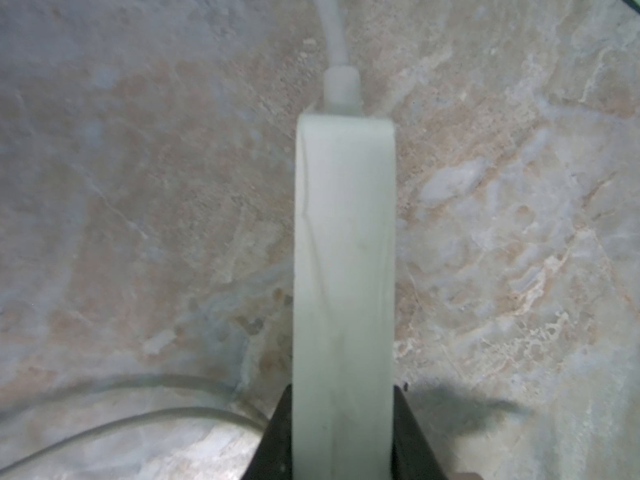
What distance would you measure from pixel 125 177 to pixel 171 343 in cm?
5.6

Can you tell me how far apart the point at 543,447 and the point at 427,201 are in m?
0.133

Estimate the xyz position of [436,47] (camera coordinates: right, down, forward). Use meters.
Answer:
(0.053, -0.082, 0.121)

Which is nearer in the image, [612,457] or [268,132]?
[268,132]

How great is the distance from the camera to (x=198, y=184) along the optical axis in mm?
103

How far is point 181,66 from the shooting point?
4.04 inches

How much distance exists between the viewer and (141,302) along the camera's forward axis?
0.099 m

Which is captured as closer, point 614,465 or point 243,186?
point 243,186

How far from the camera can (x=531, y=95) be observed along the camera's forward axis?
13.0 cm

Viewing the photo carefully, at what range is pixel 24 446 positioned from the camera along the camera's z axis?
0.093m

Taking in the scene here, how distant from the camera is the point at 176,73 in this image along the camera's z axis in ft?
0.335

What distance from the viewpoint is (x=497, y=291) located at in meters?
0.125

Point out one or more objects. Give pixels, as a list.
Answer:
- white power strip (342,249)

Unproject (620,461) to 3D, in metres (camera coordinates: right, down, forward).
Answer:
(0.169, 0.117, 0.139)

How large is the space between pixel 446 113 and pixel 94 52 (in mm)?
136

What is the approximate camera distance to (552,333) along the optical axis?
0.429ft

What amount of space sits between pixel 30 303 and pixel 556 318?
22.0 centimetres
